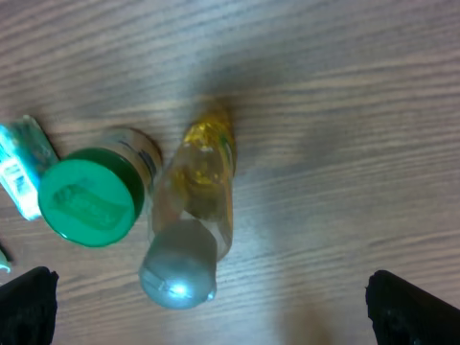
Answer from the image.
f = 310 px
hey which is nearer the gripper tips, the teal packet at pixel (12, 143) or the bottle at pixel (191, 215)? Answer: the bottle
